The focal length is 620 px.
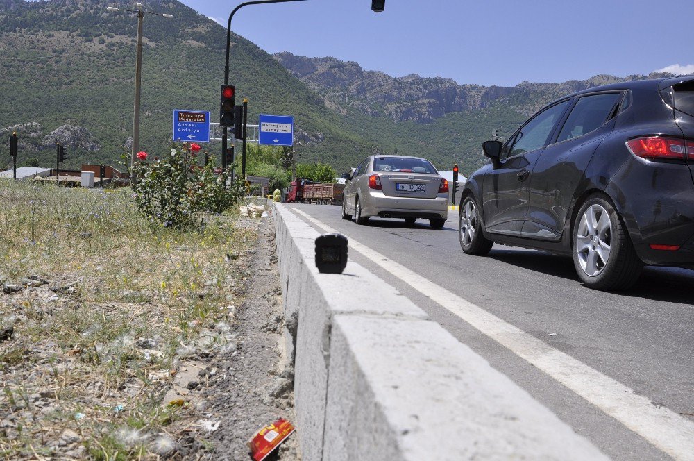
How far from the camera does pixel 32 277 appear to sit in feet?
16.3

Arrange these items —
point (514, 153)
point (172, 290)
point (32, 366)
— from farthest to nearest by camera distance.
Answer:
point (514, 153) → point (172, 290) → point (32, 366)

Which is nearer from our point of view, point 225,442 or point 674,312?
point 225,442

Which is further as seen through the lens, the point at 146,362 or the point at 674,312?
the point at 674,312

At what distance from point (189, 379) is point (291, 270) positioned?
78cm

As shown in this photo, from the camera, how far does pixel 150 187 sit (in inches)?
351

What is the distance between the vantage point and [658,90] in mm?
4836

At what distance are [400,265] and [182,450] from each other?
14.2ft

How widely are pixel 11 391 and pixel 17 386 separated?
112mm

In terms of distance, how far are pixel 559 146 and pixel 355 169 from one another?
10.2 m

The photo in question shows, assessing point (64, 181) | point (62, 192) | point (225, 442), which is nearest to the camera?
point (225, 442)

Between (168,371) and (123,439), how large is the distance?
805 mm

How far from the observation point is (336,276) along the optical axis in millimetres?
2326

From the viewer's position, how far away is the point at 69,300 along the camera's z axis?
4.34 metres

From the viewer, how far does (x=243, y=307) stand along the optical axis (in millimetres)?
4691

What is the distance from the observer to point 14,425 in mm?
2512

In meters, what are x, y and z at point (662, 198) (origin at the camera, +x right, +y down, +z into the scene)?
(2.22, -0.23, 4.38)

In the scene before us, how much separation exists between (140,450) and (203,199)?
7.24 meters

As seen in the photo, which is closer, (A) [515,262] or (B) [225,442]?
(B) [225,442]

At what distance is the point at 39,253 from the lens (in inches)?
235

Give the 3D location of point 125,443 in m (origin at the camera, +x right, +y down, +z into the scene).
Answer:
(-0.85, 0.81, 2.37)

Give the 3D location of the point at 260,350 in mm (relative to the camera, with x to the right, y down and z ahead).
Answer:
(-489, 682, 3520)

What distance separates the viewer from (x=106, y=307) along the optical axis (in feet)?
14.1
